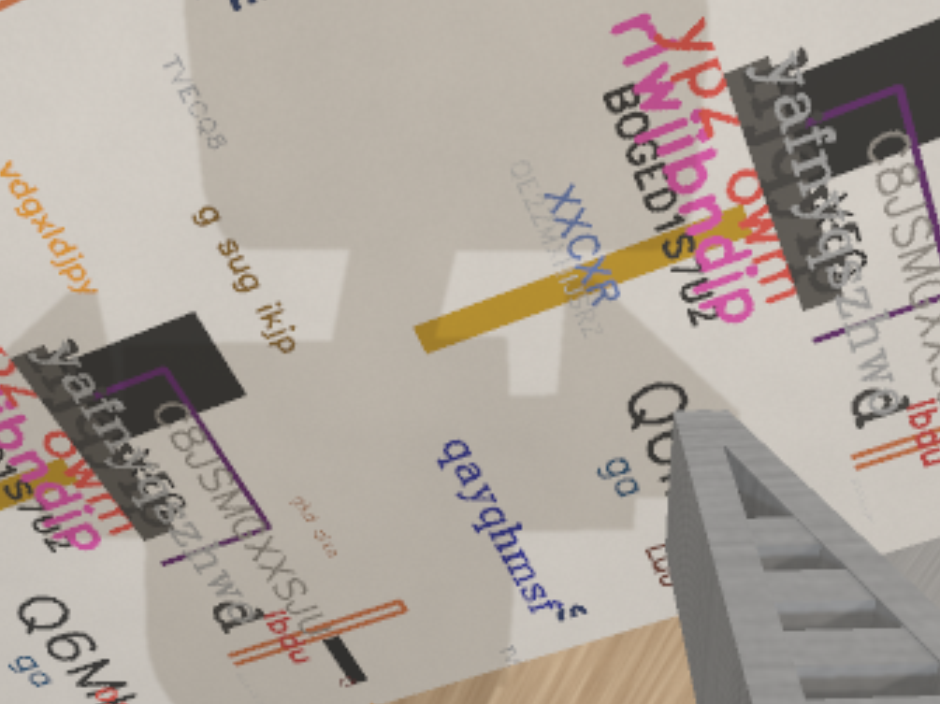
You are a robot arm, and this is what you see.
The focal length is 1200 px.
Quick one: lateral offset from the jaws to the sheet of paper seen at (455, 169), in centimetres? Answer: 1.6 centimetres to the right
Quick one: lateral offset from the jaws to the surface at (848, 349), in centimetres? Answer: 7.7 centimetres to the right
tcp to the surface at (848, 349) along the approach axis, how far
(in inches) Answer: Approx. 3.4 inches
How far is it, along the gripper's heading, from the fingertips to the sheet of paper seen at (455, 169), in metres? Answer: Approx. 0.090 metres
